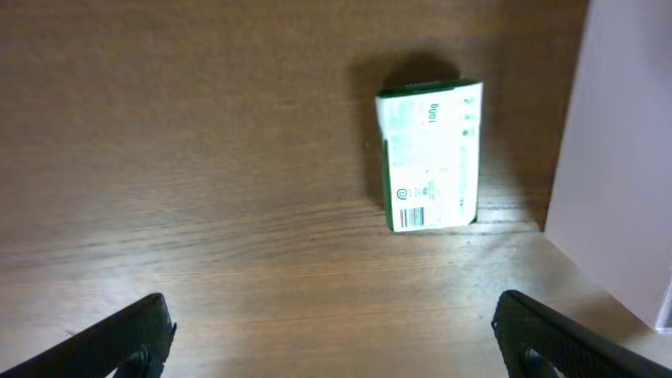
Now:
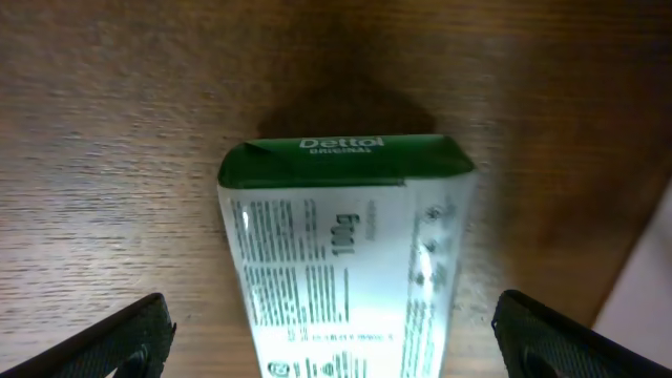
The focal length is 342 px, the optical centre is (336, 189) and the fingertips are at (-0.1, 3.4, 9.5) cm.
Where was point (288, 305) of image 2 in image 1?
[407, 153]
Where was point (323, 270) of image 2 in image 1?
[423, 132]
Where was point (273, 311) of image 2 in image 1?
[401, 157]
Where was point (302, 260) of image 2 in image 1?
[415, 128]
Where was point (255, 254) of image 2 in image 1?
[395, 128]
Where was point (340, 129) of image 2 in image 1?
[417, 80]
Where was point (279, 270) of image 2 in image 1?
[405, 135]
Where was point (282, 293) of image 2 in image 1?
[405, 147]
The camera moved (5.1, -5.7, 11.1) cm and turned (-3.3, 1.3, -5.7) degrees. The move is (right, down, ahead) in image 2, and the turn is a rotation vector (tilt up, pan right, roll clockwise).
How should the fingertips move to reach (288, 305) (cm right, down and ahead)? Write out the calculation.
Same point in image 1: (407, 153)
Lens distortion: small
Corrected for the turn = (407, 153) rotated by (3.3, -1.3, 5.7) degrees = (404, 140)
Shift in y = 140 − 305 = -165 px
Pixels from centre = 140 − 189 = -49 px
Depth = (focal length × move down − pixels from centre × move ahead) / shift = (342 × (-5.7) − (-49) × 11.1) / (-165) = (-1949.4 − (-543.9)) / (-165) = -1405.5 / (-165) = 8.5 cm
Right of the camera = (x − centre x) × depth / focal length = (288 − 336) × 8.5 / 342 = -1.2 cm
Down from the camera = (y − centre y) × depth / focal length = (305 − 189) × 8.5 / 342 = 2.9 cm
From the fingertips = (right, down, depth) − fingertips = (-1.2, 2.9, 8.5) − (-0.1, 3.4, 9.5) = (-1.1, -0.5, -1.0) cm
Is that point where the fingertips would close? yes
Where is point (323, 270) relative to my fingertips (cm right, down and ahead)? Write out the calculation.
Same point in image 1: (423, 132)
Lens distortion: small
Corrected for the turn = (423, 132) rotated by (3.3, -1.3, 5.7) degrees = (422, 121)
Shift in y = 121 − 270 = -149 px
Pixels from centre = 121 − 189 = -68 px
Depth = (focal length × move down − pixels from centre × move ahead) / shift = (342 × (-5.7) − (-68) × 11.1) / (-149) = (-1949.4 − (-754.8)) / (-149) = -1194.6 / (-149) = 8.0 cm
Right of the camera = (x − centre x) × depth / focal length = (323 − 336) × 8.0 / 342 = -0.3 cm
Down from the camera = (y − centre y) × depth / focal length = (270 − 189) × 8.0 / 342 = 1.9 cm
From the fingertips = (right, down, depth) − fingertips = (-0.3, 1.9, 8.0) − (-0.1, 3.4, 9.5) = (-0.2, -1.5, -1.5) cm
Is that point where the fingertips would close? no
